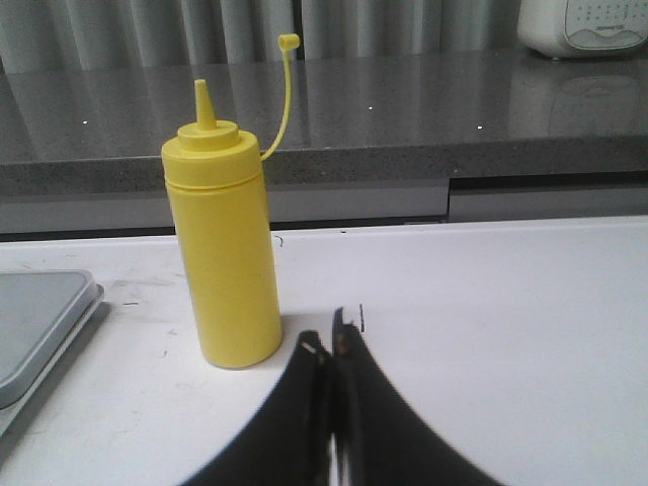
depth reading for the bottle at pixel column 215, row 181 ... 30.0 cm
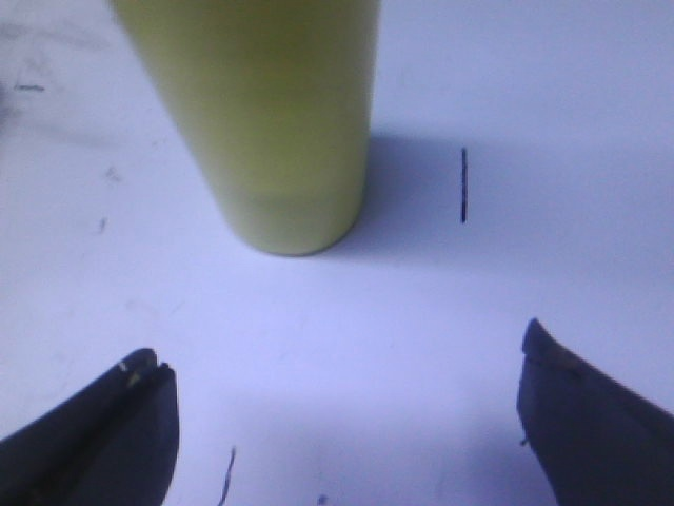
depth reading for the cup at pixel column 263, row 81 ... 11.4 cm
